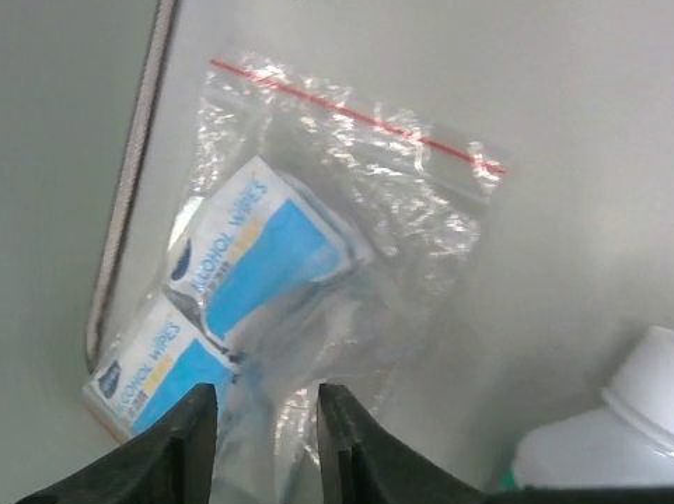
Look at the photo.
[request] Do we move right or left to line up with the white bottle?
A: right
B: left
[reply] A
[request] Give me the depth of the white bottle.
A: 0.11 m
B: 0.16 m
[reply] A
